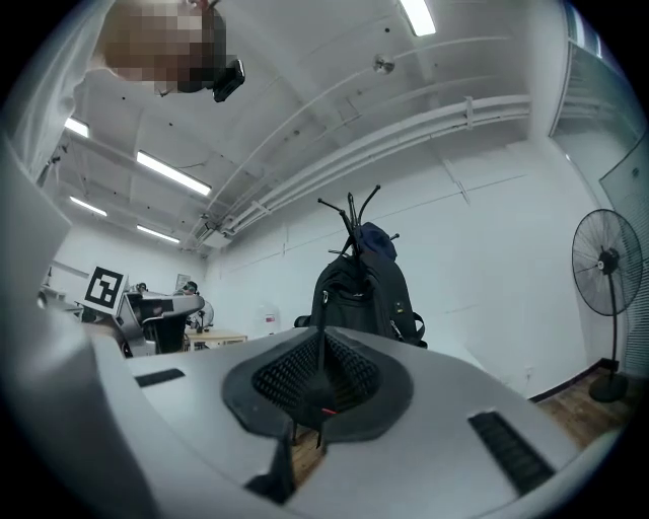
I'd like the distance from the camera to point (399, 186). Use a full sentence.
Answer: In camera coordinates, point (399, 186) has a depth of 1.64m.
I'd like the distance from the camera to point (370, 155). Use a full sentence.
Answer: In camera coordinates, point (370, 155) has a depth of 1.51m.
I'd like the distance from the camera to point (219, 267). Use a full sentence.
Answer: In camera coordinates, point (219, 267) has a depth of 3.82m.
I'd like the distance from the camera to point (415, 269). Use a full sentence.
Answer: In camera coordinates, point (415, 269) has a depth of 1.34m.
I'd like the distance from the camera to point (370, 242). Use a full sentence.
Answer: In camera coordinates, point (370, 242) has a depth of 0.53m.
I'd like the distance from the camera to point (401, 337). Use a full sentence.
Answer: In camera coordinates, point (401, 337) has a depth of 0.32m.
How far is point (433, 129) from me, looking through this camera? Use a full sentence.
Answer: Point (433, 129) lies at roughly 1.10m from the camera.
